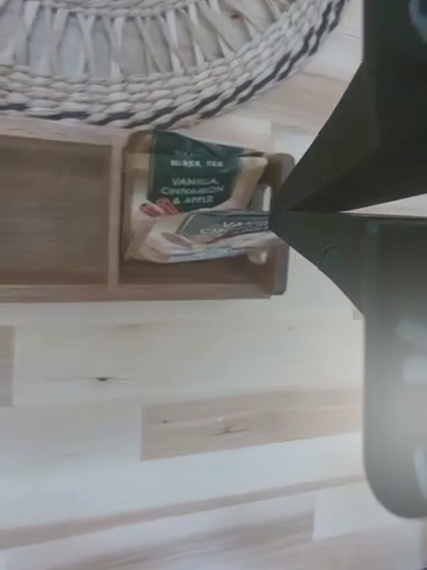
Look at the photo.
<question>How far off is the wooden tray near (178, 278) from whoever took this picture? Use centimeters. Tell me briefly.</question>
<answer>The wooden tray near (178, 278) sits about 19.3 centimeters away.</answer>
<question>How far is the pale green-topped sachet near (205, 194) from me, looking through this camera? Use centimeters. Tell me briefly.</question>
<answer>About 18.3 centimeters from the camera.</answer>
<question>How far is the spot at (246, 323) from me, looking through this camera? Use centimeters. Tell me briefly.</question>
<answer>Maybe 26.0 centimeters.</answer>
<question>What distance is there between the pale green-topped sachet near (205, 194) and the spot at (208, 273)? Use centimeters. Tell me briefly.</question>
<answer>Best guess: 4.2 centimeters.</answer>
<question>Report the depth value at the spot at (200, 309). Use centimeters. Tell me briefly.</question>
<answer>The depth is 24.8 centimeters.</answer>
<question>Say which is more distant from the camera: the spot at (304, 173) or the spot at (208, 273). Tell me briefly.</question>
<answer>The spot at (208, 273) is more distant.</answer>
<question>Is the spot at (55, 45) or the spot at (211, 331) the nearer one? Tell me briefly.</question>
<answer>I'd say the spot at (55, 45).</answer>
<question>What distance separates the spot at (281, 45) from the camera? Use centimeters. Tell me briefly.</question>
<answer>About 22.5 centimeters from the camera.</answer>
